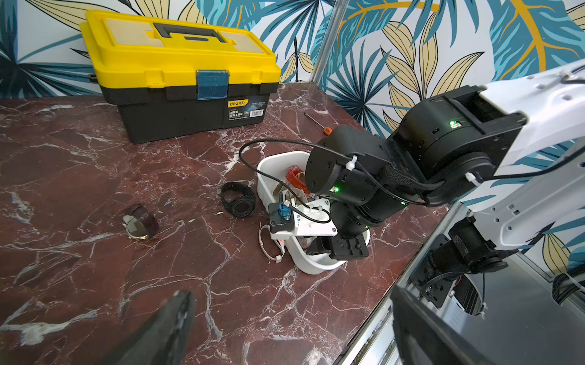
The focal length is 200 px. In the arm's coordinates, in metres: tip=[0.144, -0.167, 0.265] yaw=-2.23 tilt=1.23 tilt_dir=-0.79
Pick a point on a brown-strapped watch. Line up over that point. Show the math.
Brown-strapped watch: at (139, 221)
Where the gripper would land: (229, 351)
Offset right in the image ≈ -0.157 m
Offset up in the image ≈ 0.129 m
Image right, in the arm's axes = (cos(yaw), sin(yaw)) = (cos(-2.23), sin(-2.23)) = (-0.612, -0.790)
Image up, in the arm's axes = (-sin(yaw), cos(yaw)) = (0.790, -0.612)
Move = offset right · image right + offset up · image up = -0.157 · (-0.612, -0.790) + 0.129 · (0.790, -0.612) = (0.198, 0.045) m
New position = tip + move = (0.144, -0.167) + (0.198, 0.045) = (0.342, -0.122) m
Distance to move = √(0.198² + 0.045²) = 0.203 m
Lined up before moving (within 0.02 m)? 0.203 ≥ 0.02, so no
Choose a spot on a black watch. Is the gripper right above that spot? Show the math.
Black watch: at (238, 202)
Where the gripper would land: (229, 351)
Offset right in the image ≈ -0.028 m, after correcting for the viewing angle (in raw pixels, the point is right of the landing spot)
Offset up in the image ≈ 0.201 m
Image right, in the arm's axes = (cos(yaw), sin(yaw)) = (cos(-2.23), sin(-2.23)) = (-0.612, -0.790)
Image up, in the arm's axes = (-sin(yaw), cos(yaw)) = (0.790, -0.612)
Move = offset right · image right + offset up · image up = -0.028 · (-0.612, -0.790) + 0.201 · (0.790, -0.612) = (0.176, -0.101) m
New position = tip + move = (0.144, -0.167) + (0.176, -0.101) = (0.320, -0.268) m
Distance to move = √(0.176² + (-0.101)²) = 0.203 m
Lined up (within 0.02 m)? 0.203 ≥ 0.02, so no
